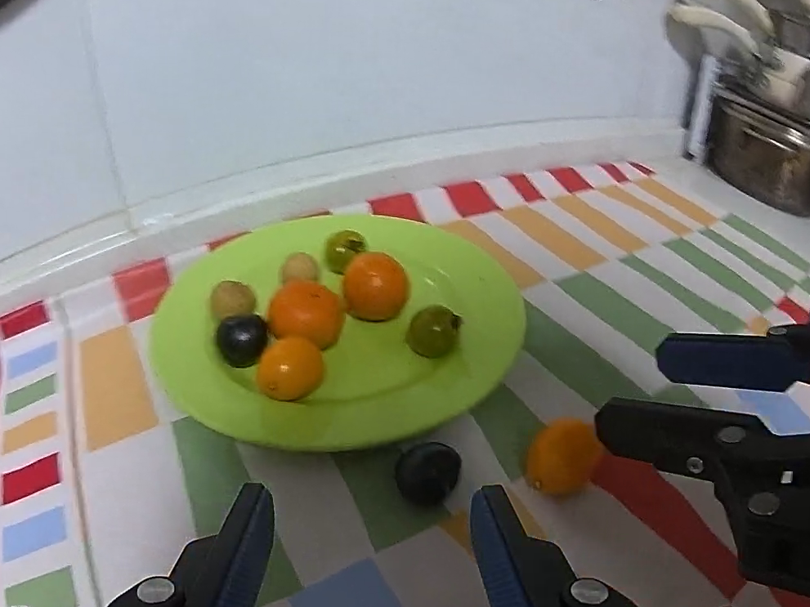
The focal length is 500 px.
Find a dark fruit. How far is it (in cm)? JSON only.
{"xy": [425, 469], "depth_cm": 20.0}
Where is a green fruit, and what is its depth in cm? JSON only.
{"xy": [434, 328], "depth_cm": 25.9}
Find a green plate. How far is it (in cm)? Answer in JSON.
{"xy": [379, 394], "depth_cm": 25.2}
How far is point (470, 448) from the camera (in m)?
0.23
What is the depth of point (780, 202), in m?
0.47
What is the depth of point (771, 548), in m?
0.07
